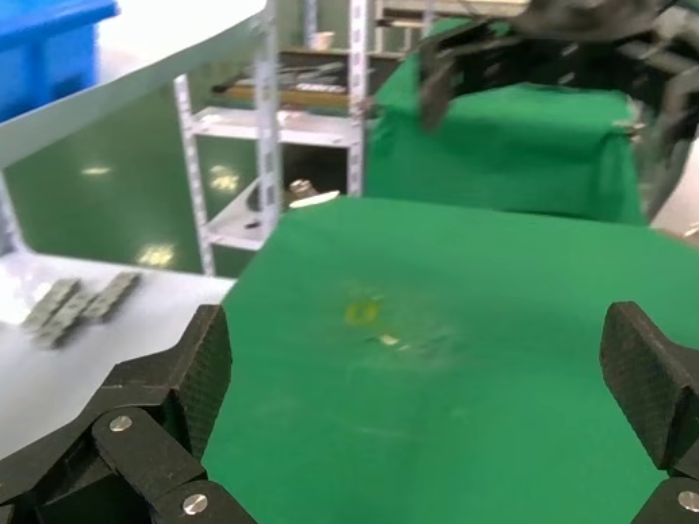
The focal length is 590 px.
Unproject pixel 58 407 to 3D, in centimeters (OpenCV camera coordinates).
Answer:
(-31.3, 15.7, 64.0)

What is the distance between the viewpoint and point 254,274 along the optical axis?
0.697 metres

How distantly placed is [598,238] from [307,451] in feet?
1.723

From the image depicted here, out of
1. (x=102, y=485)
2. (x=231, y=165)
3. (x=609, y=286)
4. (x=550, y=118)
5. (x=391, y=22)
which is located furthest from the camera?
(x=231, y=165)

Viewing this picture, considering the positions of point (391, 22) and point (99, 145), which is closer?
point (391, 22)

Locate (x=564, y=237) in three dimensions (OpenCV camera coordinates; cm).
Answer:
(29.5, -3.4, 79.6)

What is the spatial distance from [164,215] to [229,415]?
212.3cm

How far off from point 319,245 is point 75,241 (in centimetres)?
186.9

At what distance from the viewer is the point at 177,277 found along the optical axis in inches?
34.35

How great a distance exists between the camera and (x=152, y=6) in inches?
23.21

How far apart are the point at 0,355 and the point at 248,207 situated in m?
1.058

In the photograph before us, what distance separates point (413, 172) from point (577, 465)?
3.089ft

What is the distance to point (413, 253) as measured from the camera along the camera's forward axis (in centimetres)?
74.9

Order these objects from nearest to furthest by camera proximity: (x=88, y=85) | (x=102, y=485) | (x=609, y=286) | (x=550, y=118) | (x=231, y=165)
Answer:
1. (x=102, y=485)
2. (x=88, y=85)
3. (x=609, y=286)
4. (x=550, y=118)
5. (x=231, y=165)

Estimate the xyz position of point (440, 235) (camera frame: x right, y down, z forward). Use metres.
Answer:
(0.122, -0.035, 0.787)

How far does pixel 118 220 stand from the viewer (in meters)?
2.463

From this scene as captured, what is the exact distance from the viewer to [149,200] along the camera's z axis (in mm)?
2606

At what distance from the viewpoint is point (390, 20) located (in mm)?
2240

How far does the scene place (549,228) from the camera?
81.5 cm

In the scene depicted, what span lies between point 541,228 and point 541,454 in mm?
410

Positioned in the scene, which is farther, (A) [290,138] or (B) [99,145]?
(B) [99,145]

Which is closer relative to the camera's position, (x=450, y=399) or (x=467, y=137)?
(x=450, y=399)

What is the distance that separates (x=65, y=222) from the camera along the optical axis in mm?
2444
